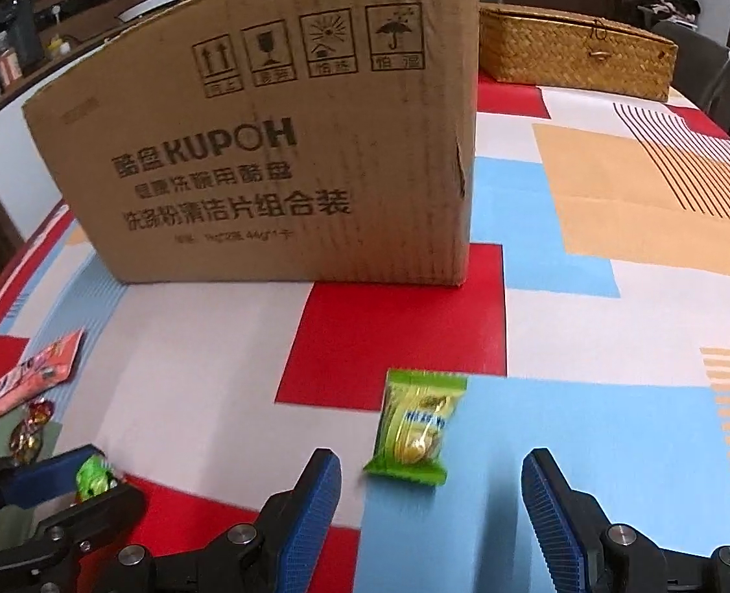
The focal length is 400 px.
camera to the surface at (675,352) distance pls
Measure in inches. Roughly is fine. 6 inches.
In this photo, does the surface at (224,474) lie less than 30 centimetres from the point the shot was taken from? Yes.
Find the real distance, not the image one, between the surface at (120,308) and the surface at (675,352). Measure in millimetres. That's roughly 321 millimetres.
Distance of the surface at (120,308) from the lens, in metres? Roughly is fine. Estimated at 0.23 metres.
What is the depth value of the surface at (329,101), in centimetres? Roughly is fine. Close to 13 centimetres.
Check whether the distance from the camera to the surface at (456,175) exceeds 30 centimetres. No.
